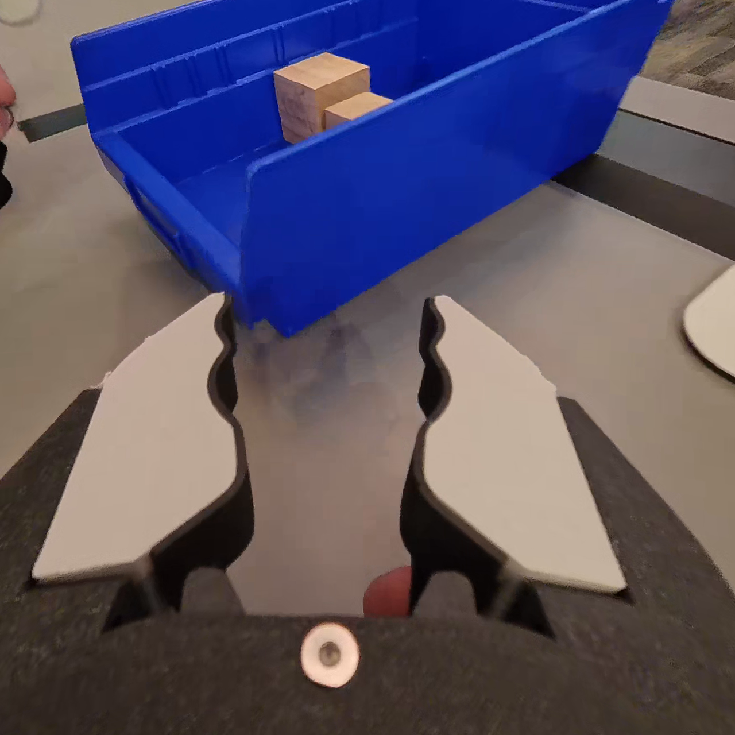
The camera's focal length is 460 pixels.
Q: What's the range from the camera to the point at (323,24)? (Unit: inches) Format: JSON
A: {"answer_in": 13.1}
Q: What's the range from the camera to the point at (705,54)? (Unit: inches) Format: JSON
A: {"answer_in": 83.8}
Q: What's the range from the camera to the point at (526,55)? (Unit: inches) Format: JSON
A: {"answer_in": 7.9}
